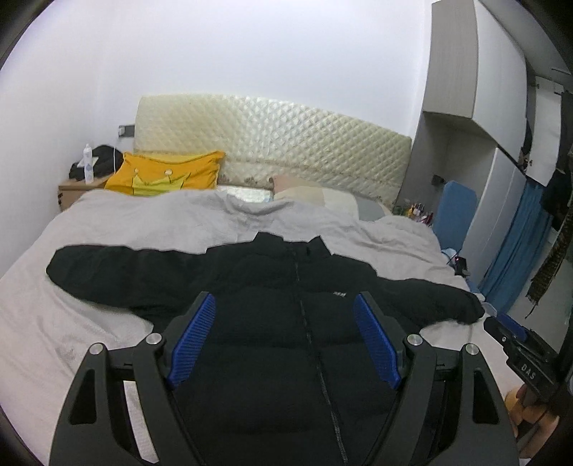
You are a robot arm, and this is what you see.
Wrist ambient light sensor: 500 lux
Camera-to-spot at (x=351, y=159) range? Report lengths in centimetres. Answer: 121.9 cm.
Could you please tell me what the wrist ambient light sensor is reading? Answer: The wrist ambient light sensor reads 500 lux.
Could you estimate how far the black puffer jacket at (x=272, y=287) is from the camera? Report lengths in centimetres. Answer: 48.7 cm.
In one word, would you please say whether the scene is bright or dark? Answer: Bright
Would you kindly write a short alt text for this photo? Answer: A black jacket lies spread out on a bed with a robot gripper in the foreground.
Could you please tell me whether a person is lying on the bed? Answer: No, nobody is lying on the bed.
